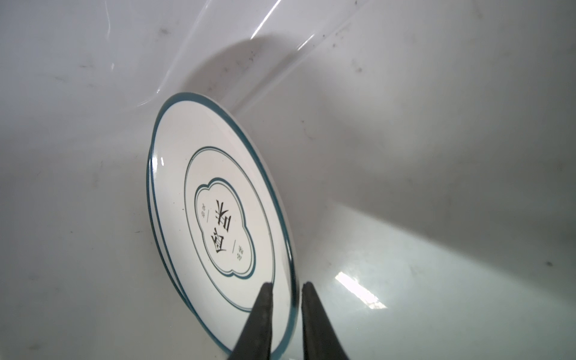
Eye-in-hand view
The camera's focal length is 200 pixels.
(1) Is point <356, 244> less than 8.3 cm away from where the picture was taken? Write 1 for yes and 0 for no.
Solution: 0
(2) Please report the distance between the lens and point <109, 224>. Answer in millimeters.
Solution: 214 mm.
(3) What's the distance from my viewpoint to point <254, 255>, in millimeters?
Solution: 131 mm.
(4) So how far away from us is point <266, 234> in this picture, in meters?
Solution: 0.118 m.
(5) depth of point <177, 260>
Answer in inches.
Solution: 7.8 in.
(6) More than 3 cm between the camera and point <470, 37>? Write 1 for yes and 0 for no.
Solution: 1
